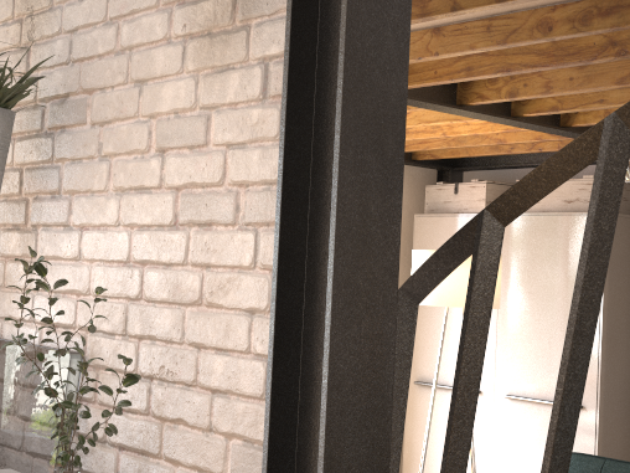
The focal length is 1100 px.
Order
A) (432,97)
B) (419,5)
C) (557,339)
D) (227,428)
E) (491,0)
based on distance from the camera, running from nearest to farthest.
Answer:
(227,428) → (491,0) → (419,5) → (432,97) → (557,339)

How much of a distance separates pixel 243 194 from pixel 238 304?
0.62ft

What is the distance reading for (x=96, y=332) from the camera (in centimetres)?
223

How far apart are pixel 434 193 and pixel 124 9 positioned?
208 inches

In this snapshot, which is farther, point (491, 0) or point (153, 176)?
point (491, 0)

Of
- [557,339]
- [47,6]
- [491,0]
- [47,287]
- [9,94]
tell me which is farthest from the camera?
[557,339]

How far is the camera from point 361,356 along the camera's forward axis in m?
1.59

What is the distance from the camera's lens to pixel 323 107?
66.0 inches

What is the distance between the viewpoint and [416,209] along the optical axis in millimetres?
7684

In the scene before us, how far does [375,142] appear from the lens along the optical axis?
5.25 ft

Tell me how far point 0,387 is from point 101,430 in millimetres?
428

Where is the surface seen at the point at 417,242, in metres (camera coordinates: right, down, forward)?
(0.68, 0.04, 7.32)

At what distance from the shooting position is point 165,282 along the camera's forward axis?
2.05m

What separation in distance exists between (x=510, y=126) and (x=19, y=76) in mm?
3438

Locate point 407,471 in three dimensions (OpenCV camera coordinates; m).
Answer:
(0.61, 1.54, 7.26)

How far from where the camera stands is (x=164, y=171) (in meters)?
2.08

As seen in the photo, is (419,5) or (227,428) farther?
(419,5)

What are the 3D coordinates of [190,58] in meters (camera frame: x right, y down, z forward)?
(-0.23, -0.33, 2.03)

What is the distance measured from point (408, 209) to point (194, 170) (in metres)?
5.70

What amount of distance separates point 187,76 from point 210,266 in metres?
0.36

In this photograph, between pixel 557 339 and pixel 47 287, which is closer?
pixel 47 287

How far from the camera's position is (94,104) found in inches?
90.3

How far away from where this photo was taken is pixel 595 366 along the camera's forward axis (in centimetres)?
621
